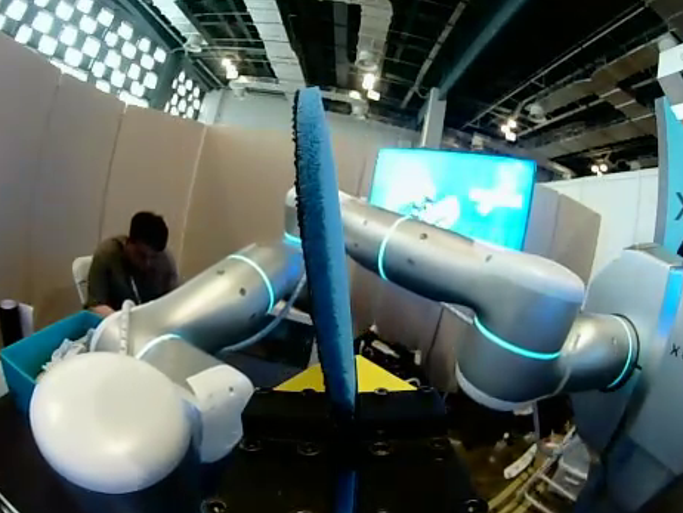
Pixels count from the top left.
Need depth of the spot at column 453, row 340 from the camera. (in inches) 83.7
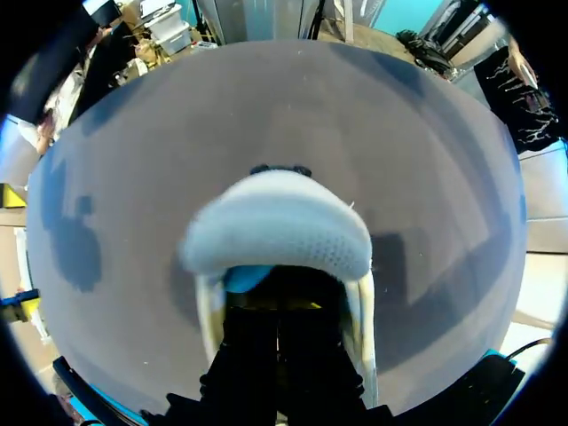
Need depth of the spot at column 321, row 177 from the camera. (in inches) 6.1
